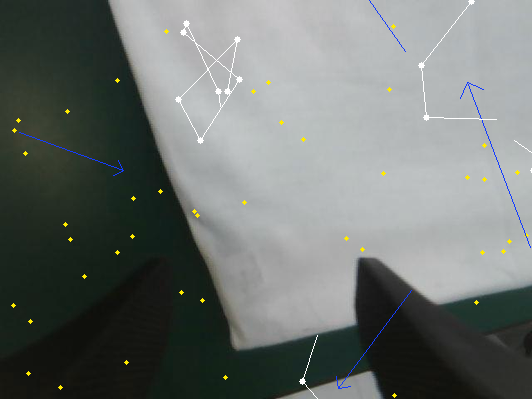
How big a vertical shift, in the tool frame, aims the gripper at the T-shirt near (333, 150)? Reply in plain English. In the eye-in-hand camera, the up/down gap between the gripper's aim and the T-shirt near (333, 150) is 2.4 centimetres up.
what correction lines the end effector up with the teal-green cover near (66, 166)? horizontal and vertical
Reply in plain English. The in-plane displacement between the gripper axis and the teal-green cover near (66, 166) amounts to 7.3 centimetres left and 2.2 centimetres up.
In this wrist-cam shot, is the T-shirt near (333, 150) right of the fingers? Yep.
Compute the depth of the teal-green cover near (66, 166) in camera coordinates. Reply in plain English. The distance between the lens and the teal-green cover near (66, 166) is 15.2 centimetres.
